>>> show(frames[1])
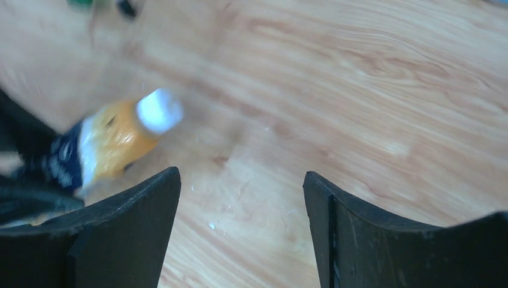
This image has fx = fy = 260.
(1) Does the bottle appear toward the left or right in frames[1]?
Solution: left
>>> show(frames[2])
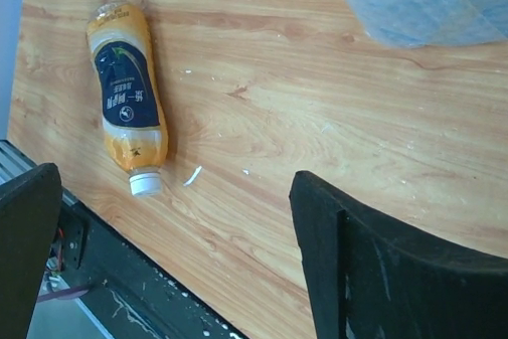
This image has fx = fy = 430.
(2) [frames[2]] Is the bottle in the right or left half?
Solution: left
